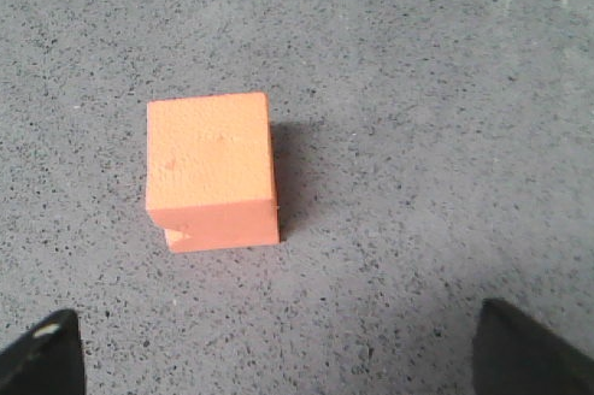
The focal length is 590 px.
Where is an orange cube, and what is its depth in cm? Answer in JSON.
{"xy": [211, 167], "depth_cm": 27.7}
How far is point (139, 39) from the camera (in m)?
0.393
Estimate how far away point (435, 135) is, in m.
0.351
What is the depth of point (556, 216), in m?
0.325
